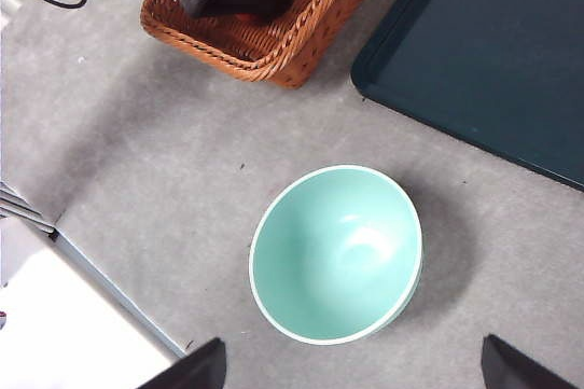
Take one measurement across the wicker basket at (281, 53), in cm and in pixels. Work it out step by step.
Real size: about 17.1 cm
Opposite edges: (149, 33), (336, 33)
Size in the image = 336 - 149 = 187 px
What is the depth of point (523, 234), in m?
0.326
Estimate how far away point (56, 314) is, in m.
0.455
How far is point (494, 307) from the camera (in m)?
0.317
